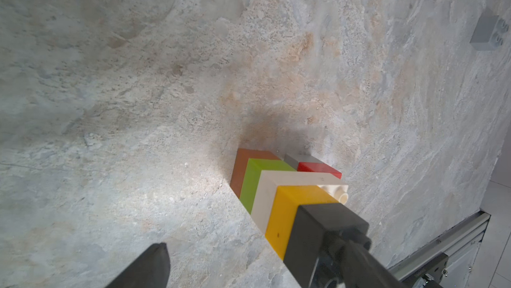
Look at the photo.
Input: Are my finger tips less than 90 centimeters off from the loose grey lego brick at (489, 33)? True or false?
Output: True.
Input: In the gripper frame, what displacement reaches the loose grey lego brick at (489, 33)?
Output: Right by 29.1 centimeters, up by 6.1 centimeters and forward by 23.1 centimeters.
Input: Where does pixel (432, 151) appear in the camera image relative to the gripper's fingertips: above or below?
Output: Above.
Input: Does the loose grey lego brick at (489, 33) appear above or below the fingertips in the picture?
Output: Above.
